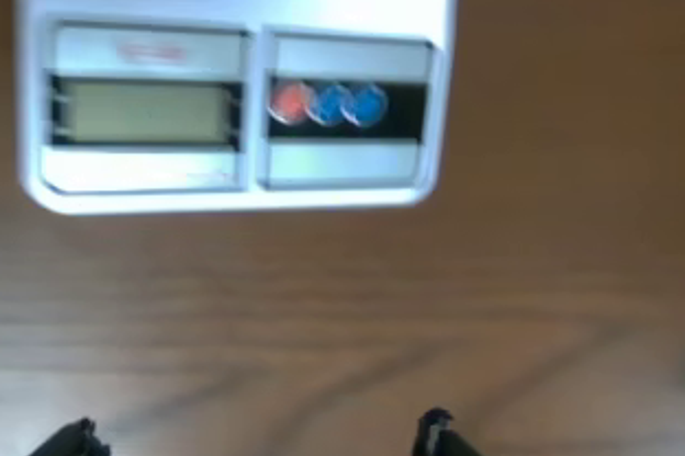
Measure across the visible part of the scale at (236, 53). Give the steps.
Physical span ≈ 15.3 cm
Edge pixels: (18, 17), (453, 17)
Span in the image = 453 - 18 = 435 px
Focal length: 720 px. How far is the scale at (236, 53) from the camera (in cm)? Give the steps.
Depth = focal length * physical span / span in the image = 720 * 15.3 / 435 = 25.3 cm
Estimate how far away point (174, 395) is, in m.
0.270
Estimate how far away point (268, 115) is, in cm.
24.9
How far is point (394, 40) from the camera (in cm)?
25.9
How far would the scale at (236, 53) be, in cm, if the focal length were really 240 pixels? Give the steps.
Depth = focal length * physical span / span in the image = 240 * 15.3 / 435 = 8.4 cm
